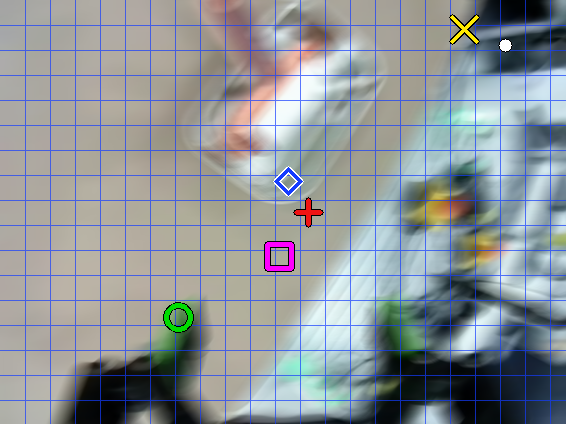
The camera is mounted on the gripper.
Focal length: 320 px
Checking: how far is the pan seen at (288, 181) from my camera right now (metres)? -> The estimated depth of the pan seen at (288, 181) from the camera is 0.335 m.
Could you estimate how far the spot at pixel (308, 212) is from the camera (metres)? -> The camera depth at the spot at pixel (308, 212) is 0.375 m.
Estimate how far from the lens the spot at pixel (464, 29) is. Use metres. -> The estimated depth of the spot at pixel (464, 29) from the camera is 0.426 m.
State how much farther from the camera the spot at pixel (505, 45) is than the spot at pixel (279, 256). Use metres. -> The spot at pixel (505, 45) sits deeper in the scene than the spot at pixel (279, 256), by 1.028 m.
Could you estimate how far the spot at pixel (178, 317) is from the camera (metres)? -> The range from the camera to the spot at pixel (178, 317) is 0.121 m.
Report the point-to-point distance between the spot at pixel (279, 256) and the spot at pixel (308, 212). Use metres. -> Measured point to point, the spot at pixel (279, 256) and the spot at pixel (308, 212) are 0.061 m apart.
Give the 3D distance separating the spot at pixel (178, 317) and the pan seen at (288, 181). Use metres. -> The vector from the spot at pixel (178, 317) to the pan seen at (288, 181) has a length of 0.233 m.
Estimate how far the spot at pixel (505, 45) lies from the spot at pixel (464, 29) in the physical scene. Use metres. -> The spot at pixel (464, 29) and the spot at pixel (505, 45) sit about 1.585 m from each other.
